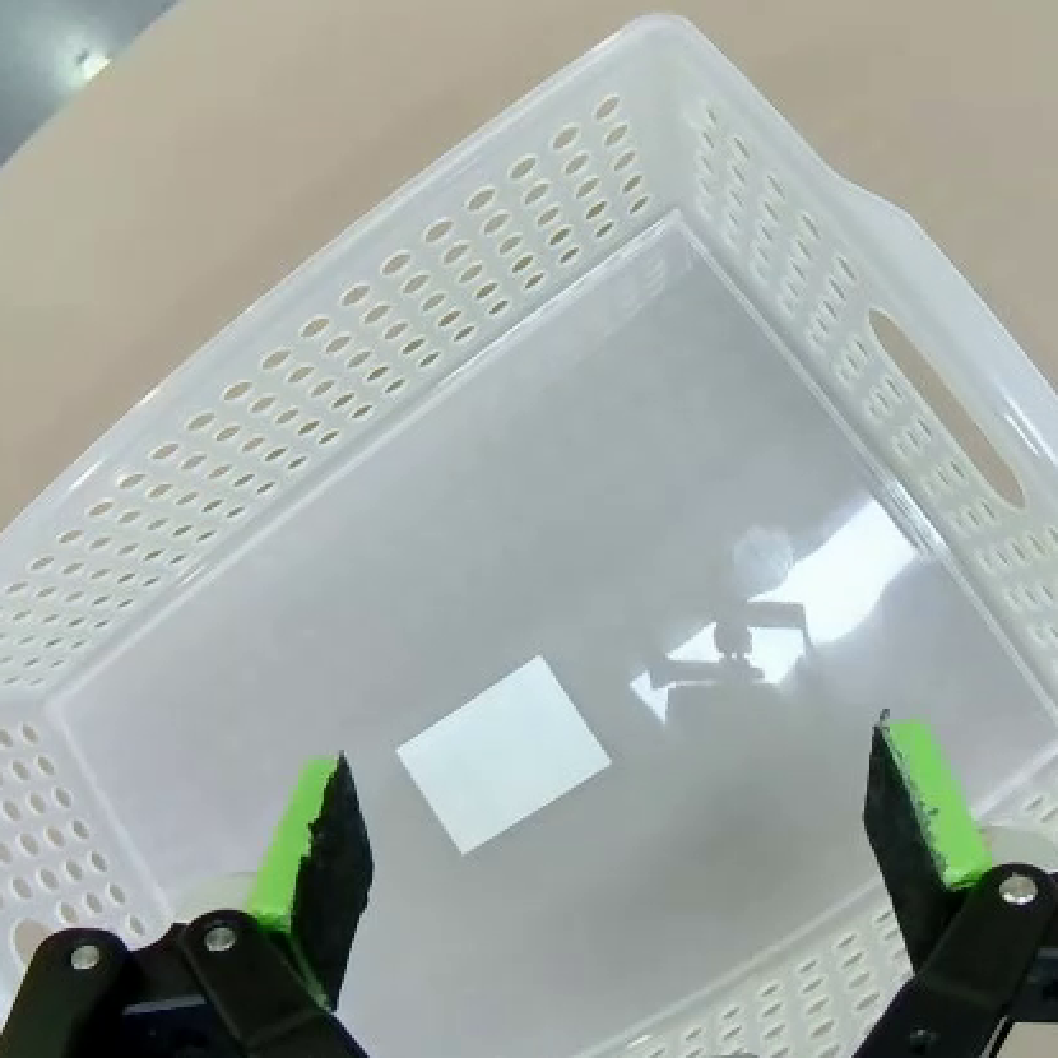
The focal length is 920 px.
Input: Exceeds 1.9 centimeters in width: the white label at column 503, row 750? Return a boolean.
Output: true
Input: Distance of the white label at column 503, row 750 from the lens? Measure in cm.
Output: 24.2 centimeters
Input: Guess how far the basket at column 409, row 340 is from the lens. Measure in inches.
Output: 9.1 inches
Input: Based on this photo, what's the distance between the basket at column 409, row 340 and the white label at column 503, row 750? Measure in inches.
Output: 4.4 inches
